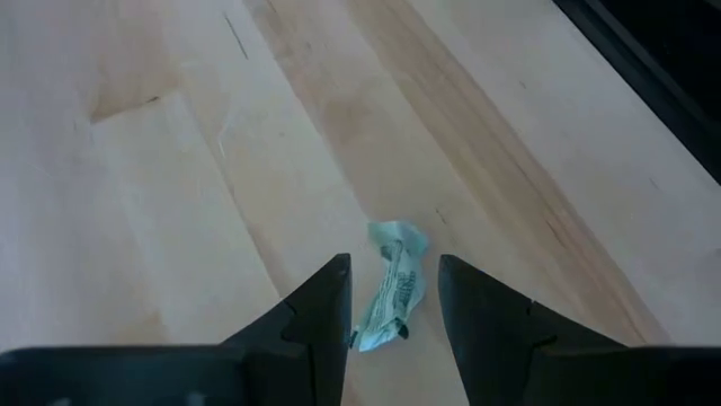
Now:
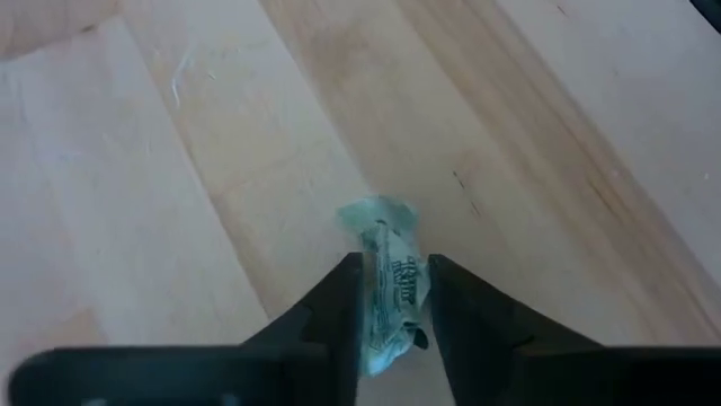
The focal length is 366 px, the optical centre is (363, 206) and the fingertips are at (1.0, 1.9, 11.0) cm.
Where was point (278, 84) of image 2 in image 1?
[300, 142]
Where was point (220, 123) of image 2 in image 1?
[255, 172]
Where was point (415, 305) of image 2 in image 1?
[406, 307]
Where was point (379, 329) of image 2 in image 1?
[375, 318]
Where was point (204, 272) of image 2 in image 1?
[243, 286]
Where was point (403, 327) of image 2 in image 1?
[393, 321]
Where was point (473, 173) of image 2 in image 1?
[452, 212]
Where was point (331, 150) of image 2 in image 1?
[341, 193]
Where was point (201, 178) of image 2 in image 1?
[241, 214]
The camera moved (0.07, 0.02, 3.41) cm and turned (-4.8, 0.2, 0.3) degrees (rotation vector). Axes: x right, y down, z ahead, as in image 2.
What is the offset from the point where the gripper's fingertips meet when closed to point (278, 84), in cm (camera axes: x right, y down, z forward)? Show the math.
Match in image 1: (300, 142)
Lens distortion: small
With the camera's turn undone = (300, 142) rotated by (4.8, -0.2, -0.3) degrees = (297, 110)
Disparity in y = 110 − 84 = 26 px
Pixels from centre = 110 − 206 = -96 px
Depth = (focal length × move down − pixels from centre × move ahead) ÷ disparity = (366 × 0.02 − (-96) × 3.41) ÷ 26 = (7.32 − (-327.36)) ÷ 26 = 334.68 ÷ 26 = 12.9 cm
Right of the camera = (x − centre x) × depth ÷ focal length = (278 − 363) × 12.9 ÷ 366 = -3.0 cm
Down from the camera = (y − centre y) × depth ÷ focal length = (84 − 206) × 12.9 ÷ 366 = -4.3 cm
Offset = (right, down, depth) − fingertips = (-3.0, -4.3, 12.9) − (1.0, 1.9, 11.0) = (-4.0, -6.2, 1.9) cm
If I closed now, would that point be between the fingertips? no
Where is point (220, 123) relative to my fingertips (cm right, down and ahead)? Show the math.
Match in image 1: (255, 172)
Lens distortion: small
With the camera's turn undone = (255, 172) rotated by (4.8, -0.2, -0.3) degrees = (252, 141)
Disparity in x = 252 − 220 = 32 px
Pixels from centre = 252 − 363 = -111 px
Depth = (focal length × move right − pixels from centre × move ahead) ÷ disparity = (366 × 0.07 − (-111) × 3.41) ÷ 32 = (25.62 − (-378.51)) ÷ 32 = 404.13 ÷ 32 = 12.6 cm
Right of the camera = (x − centre x) × depth ÷ focal length = (220 − 363) × 12.6 ÷ 366 = -4.9 cm
Down from the camera = (y − centre y) × depth ÷ focal length = (123 − 206) × 12.6 ÷ 366 = -2.9 cm
Offset = (right, down, depth) − fingertips = (-4.9, -2.9, 12.6) − (1.0, 1.9, 11.0) = (-5.9, -4.8, 1.6) cm
If I closed now, would that point be between the fingertips? no
